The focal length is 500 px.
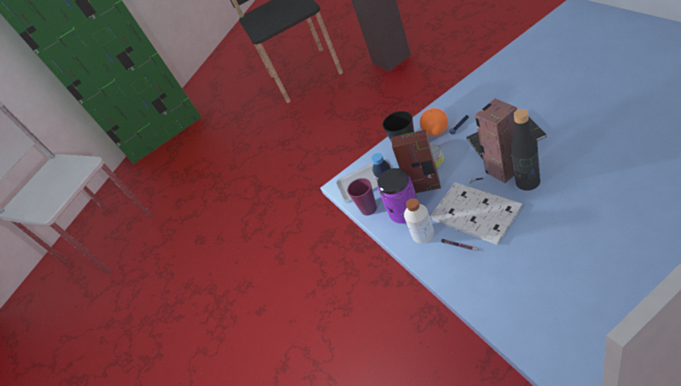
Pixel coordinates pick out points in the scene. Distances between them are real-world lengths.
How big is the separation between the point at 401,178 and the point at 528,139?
30.7 cm

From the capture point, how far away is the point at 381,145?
5.139 ft

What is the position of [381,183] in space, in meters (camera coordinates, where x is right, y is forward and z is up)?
(0.102, 1.268, 0.023)

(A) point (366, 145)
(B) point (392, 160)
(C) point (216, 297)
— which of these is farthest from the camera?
(A) point (366, 145)

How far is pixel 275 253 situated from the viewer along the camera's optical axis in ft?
7.77

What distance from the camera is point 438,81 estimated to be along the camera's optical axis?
2815 mm

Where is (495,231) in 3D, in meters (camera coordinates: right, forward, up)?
(0.372, 1.212, -0.092)

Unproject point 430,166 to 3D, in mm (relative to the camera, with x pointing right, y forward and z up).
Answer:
(235, 1309, 70)

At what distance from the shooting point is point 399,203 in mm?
1267

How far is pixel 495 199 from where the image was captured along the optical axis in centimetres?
127.2

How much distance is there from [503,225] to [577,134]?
1.159 feet

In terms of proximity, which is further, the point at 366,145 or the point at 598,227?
the point at 366,145

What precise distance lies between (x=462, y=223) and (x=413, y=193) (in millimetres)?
142

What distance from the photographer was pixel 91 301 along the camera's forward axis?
2570 millimetres

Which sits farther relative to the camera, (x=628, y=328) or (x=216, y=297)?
(x=216, y=297)

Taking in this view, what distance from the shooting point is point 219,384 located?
200.2 centimetres

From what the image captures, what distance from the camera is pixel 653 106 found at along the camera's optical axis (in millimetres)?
1315

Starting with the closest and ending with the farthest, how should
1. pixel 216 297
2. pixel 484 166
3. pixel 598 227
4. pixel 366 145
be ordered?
pixel 598 227
pixel 484 166
pixel 216 297
pixel 366 145

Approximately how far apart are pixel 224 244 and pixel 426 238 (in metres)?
1.50

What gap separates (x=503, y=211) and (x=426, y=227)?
0.20 metres

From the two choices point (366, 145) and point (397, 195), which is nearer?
point (397, 195)

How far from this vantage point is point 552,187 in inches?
49.31

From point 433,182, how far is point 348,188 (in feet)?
0.74
